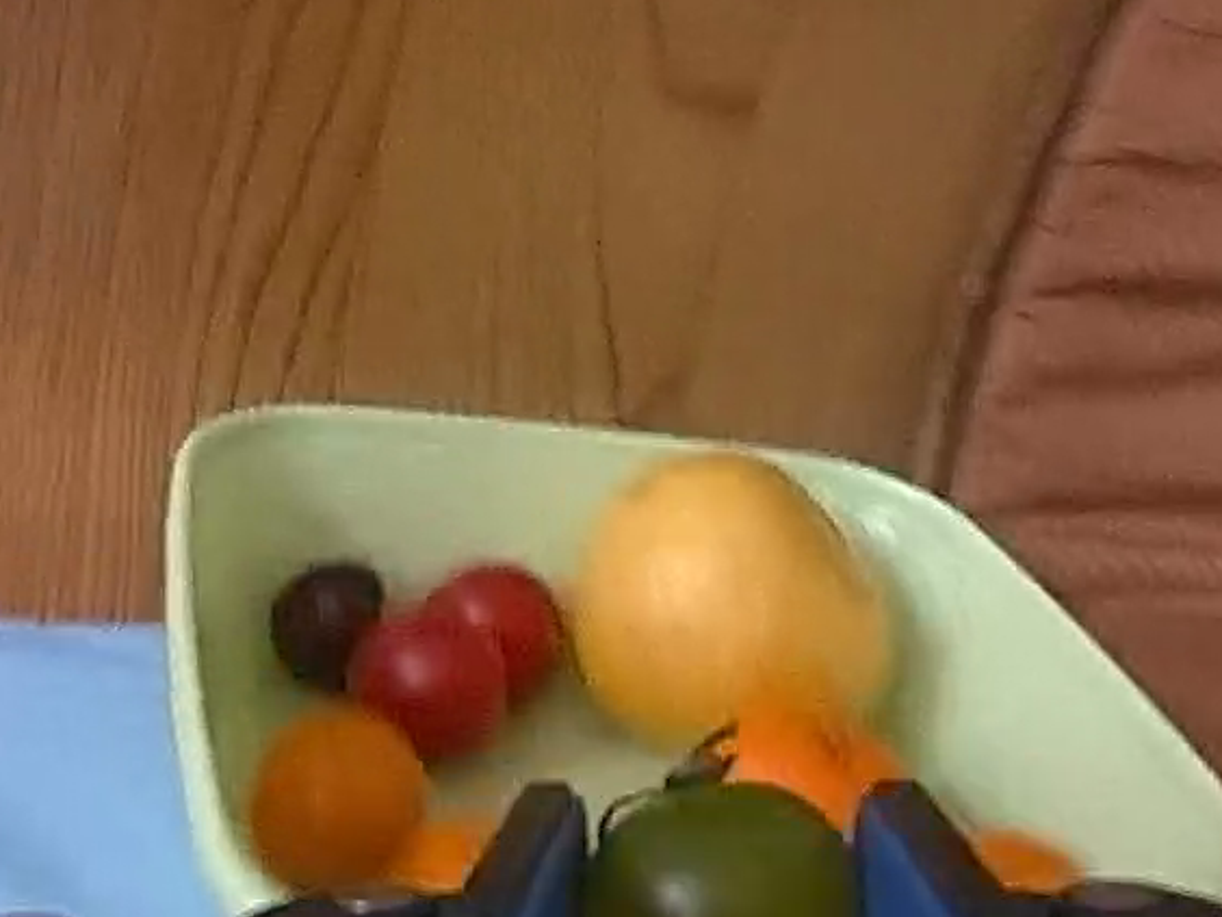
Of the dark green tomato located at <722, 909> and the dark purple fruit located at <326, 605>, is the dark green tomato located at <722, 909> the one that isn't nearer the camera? no
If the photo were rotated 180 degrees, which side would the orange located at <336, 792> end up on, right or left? right
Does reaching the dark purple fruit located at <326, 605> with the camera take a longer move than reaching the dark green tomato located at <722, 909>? yes
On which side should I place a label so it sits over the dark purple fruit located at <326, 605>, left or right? left
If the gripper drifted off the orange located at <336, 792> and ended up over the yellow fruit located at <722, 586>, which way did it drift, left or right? right
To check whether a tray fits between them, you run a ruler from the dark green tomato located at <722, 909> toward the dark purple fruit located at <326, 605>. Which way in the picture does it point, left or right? left
